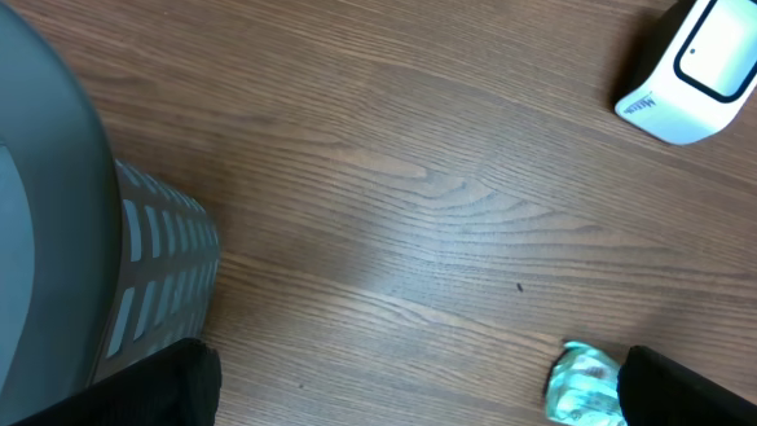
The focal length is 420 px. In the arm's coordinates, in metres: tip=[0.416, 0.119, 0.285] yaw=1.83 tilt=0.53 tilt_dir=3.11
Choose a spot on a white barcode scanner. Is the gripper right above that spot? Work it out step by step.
White barcode scanner: pixel (721, 33)
Where the gripper would land: (359, 268)
Gap right in the picture ≈ 0.301 m
Gap up in the picture ≈ 0.206 m
Picture right, in the arm's axes = (cos(yaw), sin(yaw)) = (cos(1.83), sin(1.83)) = (-0.256, 0.967)
Picture up, in the arm's axes = (-sin(yaw), cos(yaw)) = (-0.967, -0.256)
Move = gap right × picture right + gap up × picture up = 0.301 × (-0.256, 0.967) + 0.206 × (-0.967, -0.256) = (-0.276, 0.238) m
New position = tip + move = (0.416, 0.119) + (-0.276, 0.238) = (0.140, 0.357) m
Length of the move = √((-0.276)² + 0.238²) = 0.364 m
Lined up (within 0.02 m)? 0.364 ≥ 0.02, so no
